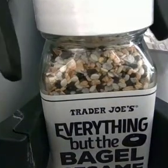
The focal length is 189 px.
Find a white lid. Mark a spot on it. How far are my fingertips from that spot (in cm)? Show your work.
Where the fingertips would meet: at (97, 96), depth ≈ 10.9 cm
White lid: at (92, 10), depth ≈ 5.9 cm
Ahead = object depth - fingertip depth = 5.9 - 10.9 = -5.0 cm
Right of the fingertips ≈ -0.6 cm
Down from the fingertips ≈ -3.5 cm
Distance = √(ahead² + right² + down²) = √((-5.0)² + (-0.6)² + (-3.5)²) = 6.1 cm
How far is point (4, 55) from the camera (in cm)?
6.5
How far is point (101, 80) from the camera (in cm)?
6.7
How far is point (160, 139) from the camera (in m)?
0.073
